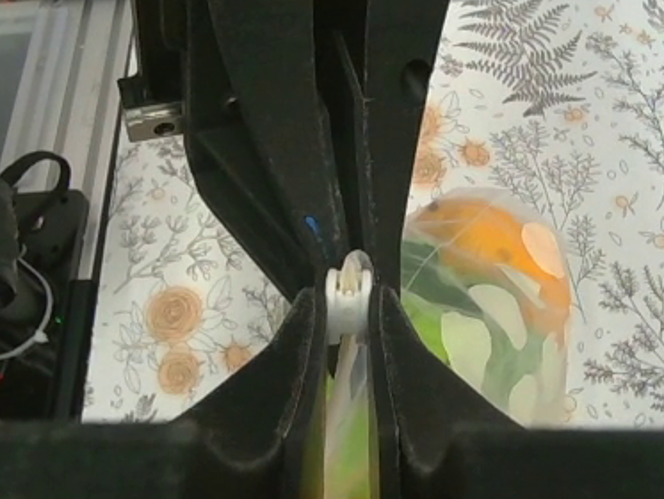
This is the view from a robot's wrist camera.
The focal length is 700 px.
Weighing the point at 148,273 against the point at 186,82 for camera distance, the nearer is the point at 186,82.
Of the point at 324,305 and the point at 552,177, the one farther from the camera is the point at 552,177.
The camera sees the point at 178,47 at a depth of 0.16 meters.
The z-distance from the camera to the point at 18,296 is 0.44 meters.
Along the camera's viewing axis, the point at 230,45 is 0.13 meters out.
Measured in 3D, the distance from the point at 552,177 to the point at 324,305 is 0.39 meters.
The vector from the point at 18,296 to the point at 186,82 has a length of 0.32 meters.
